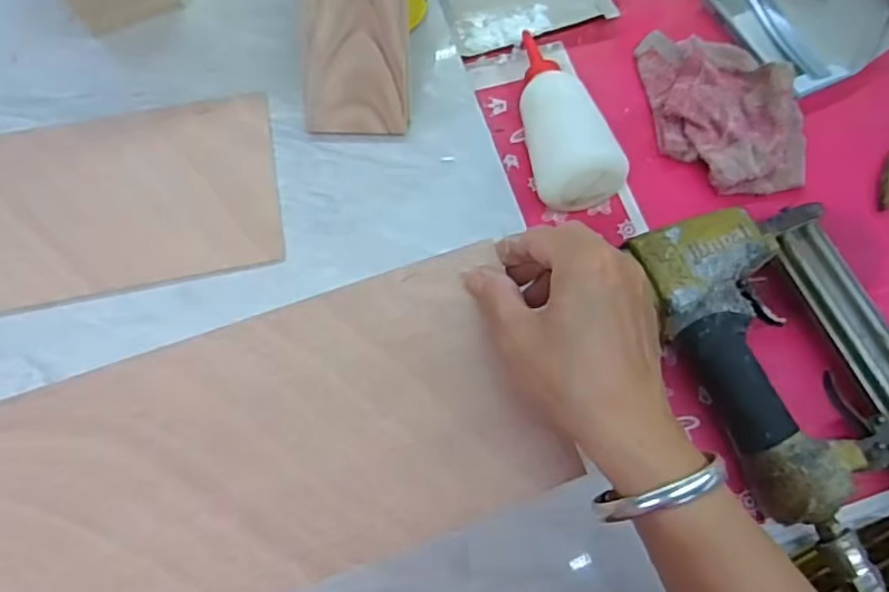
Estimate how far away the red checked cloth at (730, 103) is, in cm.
50.8
